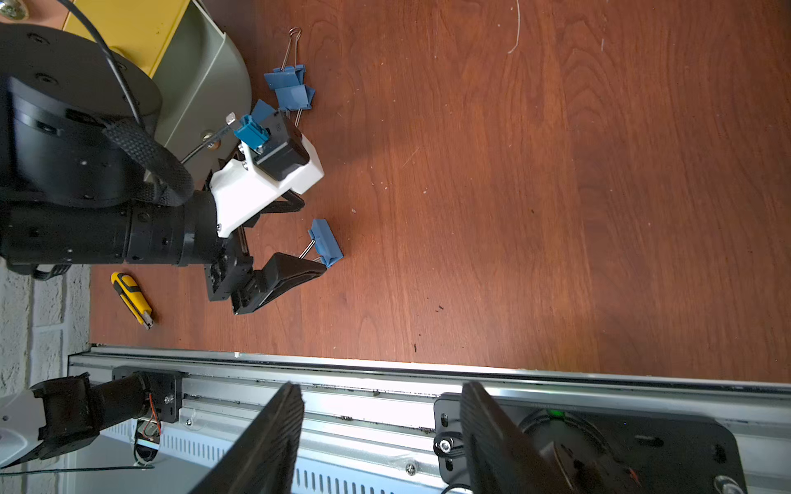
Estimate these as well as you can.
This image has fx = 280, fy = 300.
<question>is it lined up with the blue clip at (328, 249) within 1 in or not</question>
<answer>no</answer>
<question>How far is the blue clip at (328, 249) from where the picture was taken in inches? Number only.</question>
<answer>12.5</answer>
